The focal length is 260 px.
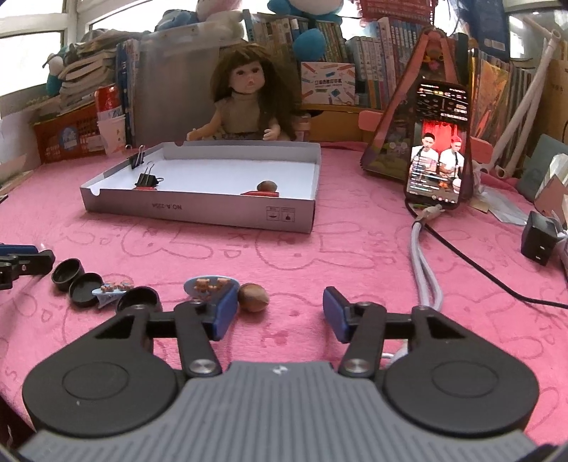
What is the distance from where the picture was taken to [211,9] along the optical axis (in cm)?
49.8

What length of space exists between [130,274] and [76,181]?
0.375m

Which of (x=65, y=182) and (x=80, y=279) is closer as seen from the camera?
(x=80, y=279)

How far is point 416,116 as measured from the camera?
0.956ft

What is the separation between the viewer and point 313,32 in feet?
1.489

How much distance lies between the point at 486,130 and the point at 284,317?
1.986ft

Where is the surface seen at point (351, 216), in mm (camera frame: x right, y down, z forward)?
(77, -11, 282)

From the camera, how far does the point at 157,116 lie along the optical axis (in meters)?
0.559

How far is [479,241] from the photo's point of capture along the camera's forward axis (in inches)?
9.30

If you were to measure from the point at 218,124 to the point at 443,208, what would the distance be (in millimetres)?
434

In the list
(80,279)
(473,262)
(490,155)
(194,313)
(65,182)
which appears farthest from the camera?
(65,182)

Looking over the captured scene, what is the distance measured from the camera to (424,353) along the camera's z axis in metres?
0.056

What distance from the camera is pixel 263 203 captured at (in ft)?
0.788

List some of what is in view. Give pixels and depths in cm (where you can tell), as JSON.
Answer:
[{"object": "box lid", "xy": [199, 209], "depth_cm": 25.4}, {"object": "black charger", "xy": [540, 241]}, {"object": "brown nut", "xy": [253, 302], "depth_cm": 16.1}, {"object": "blue hair clip", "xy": [208, 284], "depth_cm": 14.3}, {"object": "phone", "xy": [438, 142], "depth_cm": 28.2}]

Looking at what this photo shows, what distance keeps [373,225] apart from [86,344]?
0.262m

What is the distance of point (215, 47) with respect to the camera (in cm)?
48.8

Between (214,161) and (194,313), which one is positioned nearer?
(194,313)

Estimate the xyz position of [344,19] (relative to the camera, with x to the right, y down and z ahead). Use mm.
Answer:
(164, -530, 509)
